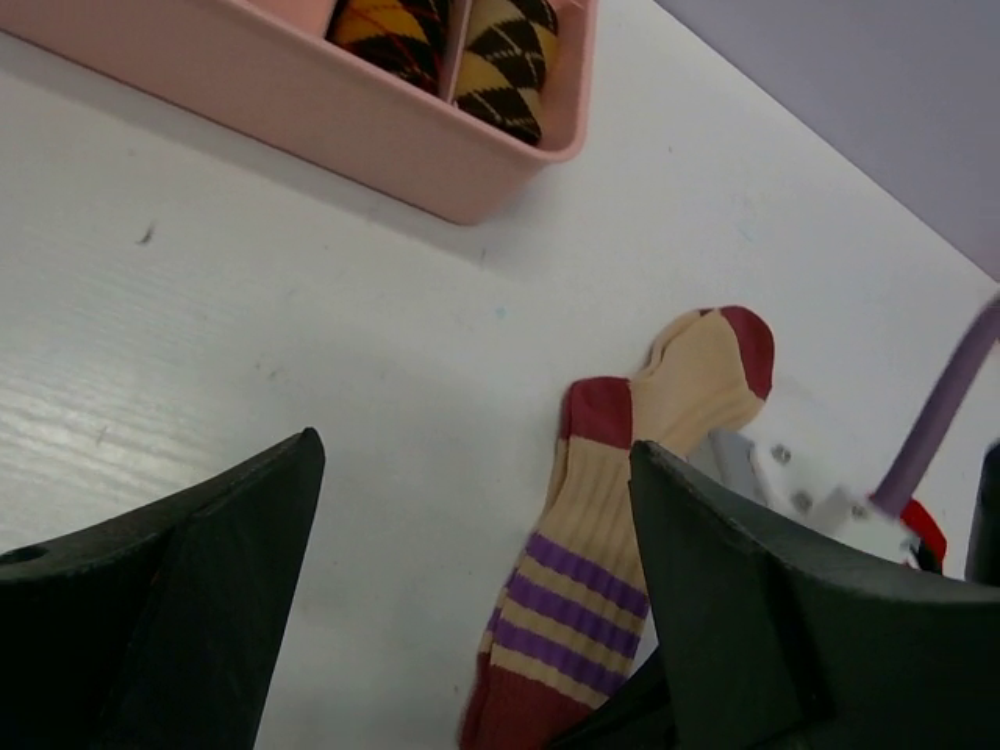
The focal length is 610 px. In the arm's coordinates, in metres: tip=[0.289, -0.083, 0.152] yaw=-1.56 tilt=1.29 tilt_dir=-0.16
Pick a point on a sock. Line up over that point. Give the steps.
Sock: pixel (511, 35)
Spot straight below the gripper: (318, 516)
Offset right in the picture ≈ 0.045 m
Offset up in the picture ≈ 0.226 m
Picture right, in the arm's axes = (cos(yaw), sin(yaw)) = (cos(-1.56), sin(-1.56)) = (0.011, -1.000)
Picture up, in the arm's axes = (-sin(yaw), cos(yaw)) = (1.000, 0.011)
Move = offset right * picture right + offset up * picture up = 0.045 * (0.011, -1.000) + 0.226 * (1.000, 0.011) = (0.226, -0.043) m
New position = tip + move = (0.289, -0.083) + (0.226, -0.043) = (0.515, -0.126) m
Distance to move = sqrt(0.226^2 + (-0.043)^2) = 0.230 m
Lined up to begin with (within 0.02 m)? 0.230 >= 0.02, so no
